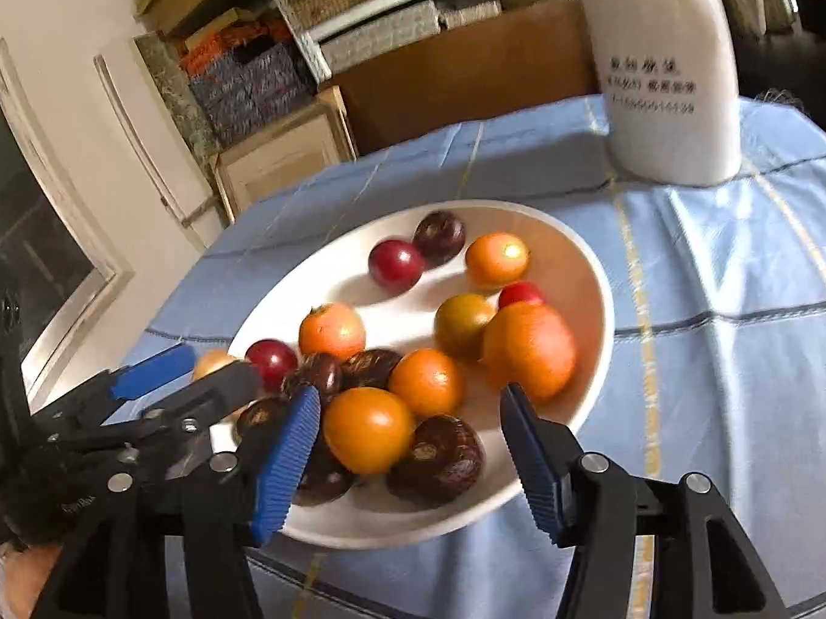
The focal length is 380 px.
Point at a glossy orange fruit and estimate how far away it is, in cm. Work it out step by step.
Pixel: (369, 428)
Edges: (336, 396), (399, 459)
Span in the image = √((399 − 336)² + (459 − 396)²) = 89 px
True span ≈ 3.9 cm
Distance = focal length × true span / span in the image = 380 × 3.9 / 89 = 16.7 cm
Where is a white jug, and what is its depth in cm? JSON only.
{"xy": [659, 62], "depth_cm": 19.7}
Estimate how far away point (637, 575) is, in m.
0.099
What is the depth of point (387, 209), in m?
0.427
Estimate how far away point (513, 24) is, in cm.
81.5
